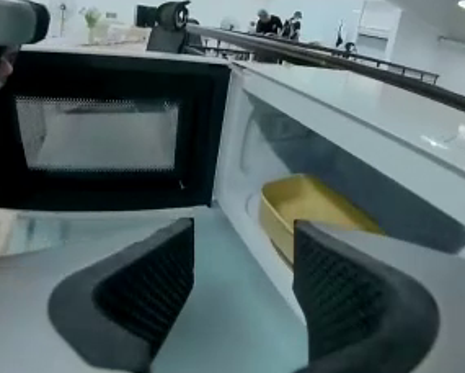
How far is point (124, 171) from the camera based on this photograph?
35.5 centimetres

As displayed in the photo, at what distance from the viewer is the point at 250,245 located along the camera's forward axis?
370 millimetres

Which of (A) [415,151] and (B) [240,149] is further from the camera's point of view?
(B) [240,149]

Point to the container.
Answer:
(322, 210)

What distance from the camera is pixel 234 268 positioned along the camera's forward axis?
1.147 ft

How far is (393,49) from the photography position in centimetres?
410.7

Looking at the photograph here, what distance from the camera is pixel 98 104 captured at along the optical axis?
27.5cm

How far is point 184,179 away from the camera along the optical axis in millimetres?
392

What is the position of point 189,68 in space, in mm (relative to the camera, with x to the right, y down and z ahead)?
(-54, -139, 271)

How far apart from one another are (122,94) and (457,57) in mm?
7713

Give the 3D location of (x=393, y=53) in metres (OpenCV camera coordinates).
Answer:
(3.558, -2.634, 4.147)

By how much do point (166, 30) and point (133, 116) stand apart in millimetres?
1104

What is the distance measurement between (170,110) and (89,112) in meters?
0.105

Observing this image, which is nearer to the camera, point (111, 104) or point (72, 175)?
point (111, 104)

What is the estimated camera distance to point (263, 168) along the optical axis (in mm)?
427

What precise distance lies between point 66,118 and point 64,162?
7.1 cm

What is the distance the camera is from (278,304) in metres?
0.313

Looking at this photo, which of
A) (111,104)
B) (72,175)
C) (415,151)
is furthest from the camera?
(72,175)
